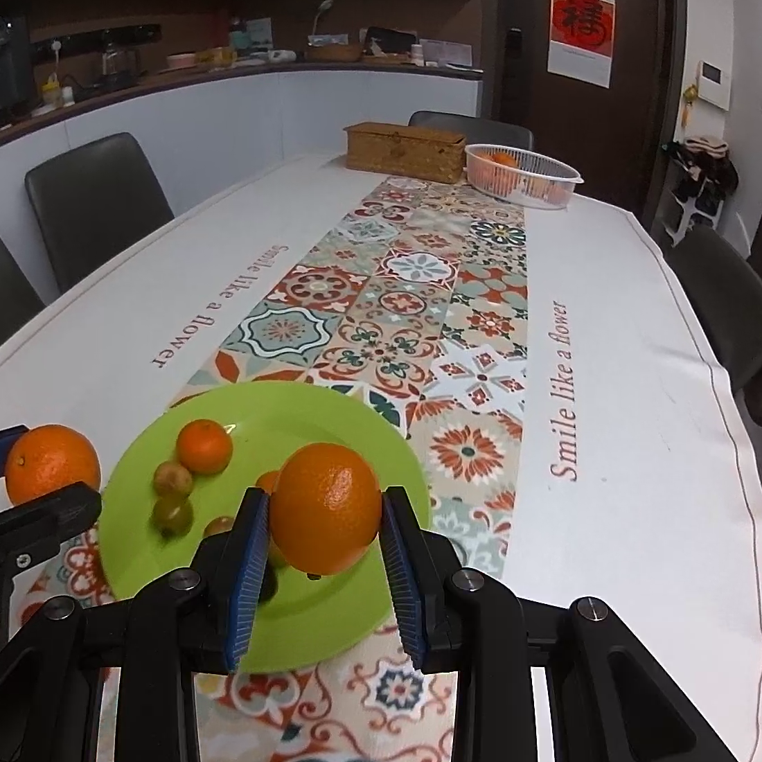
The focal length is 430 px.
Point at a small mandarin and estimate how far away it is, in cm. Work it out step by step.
Location: (205, 446)
Edges: (175, 447), (233, 447)
Size in the image = 233 − 175 = 58 px
Real size ≈ 4.1 cm
Distance = focal length × real size ÷ size in the image = 430 × 4.1 ÷ 58 = 30.4 cm
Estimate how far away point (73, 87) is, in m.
1.06
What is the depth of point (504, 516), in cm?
27.1
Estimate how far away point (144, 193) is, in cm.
102.0
